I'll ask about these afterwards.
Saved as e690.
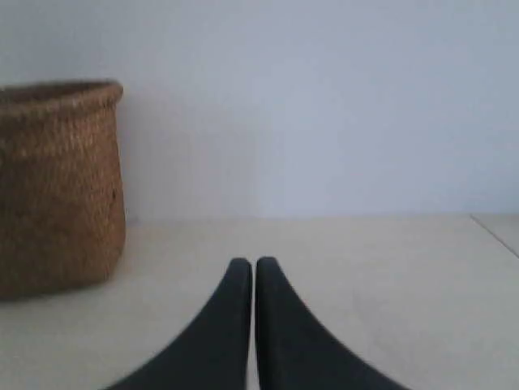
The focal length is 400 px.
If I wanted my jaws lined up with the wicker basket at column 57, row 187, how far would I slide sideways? Left: 22.9 cm
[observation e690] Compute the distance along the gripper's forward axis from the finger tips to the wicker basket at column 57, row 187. 33.6 cm
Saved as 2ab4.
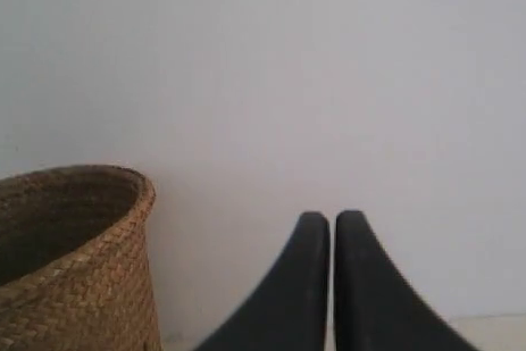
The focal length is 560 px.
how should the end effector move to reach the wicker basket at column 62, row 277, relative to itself Left: 20.0 cm, then down: 19.7 cm, then forward: 24.5 cm
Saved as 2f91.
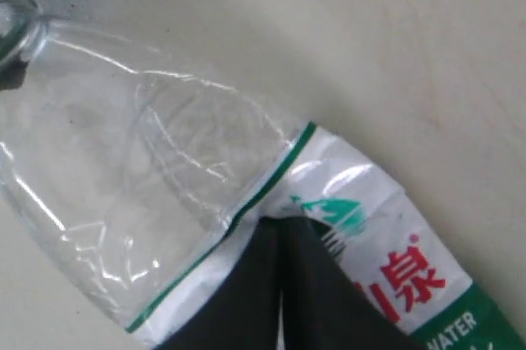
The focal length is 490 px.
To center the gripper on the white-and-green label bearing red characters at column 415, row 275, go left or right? Right
